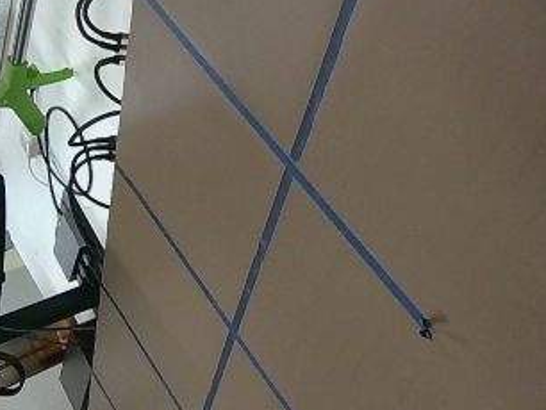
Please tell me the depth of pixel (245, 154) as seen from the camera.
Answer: 0.673 metres
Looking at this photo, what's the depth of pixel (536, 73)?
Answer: 0.418 metres
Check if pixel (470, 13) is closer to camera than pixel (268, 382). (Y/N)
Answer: Y
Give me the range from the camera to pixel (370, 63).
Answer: 0.514 metres
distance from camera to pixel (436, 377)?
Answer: 0.569 metres
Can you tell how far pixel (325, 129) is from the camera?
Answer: 0.574 metres
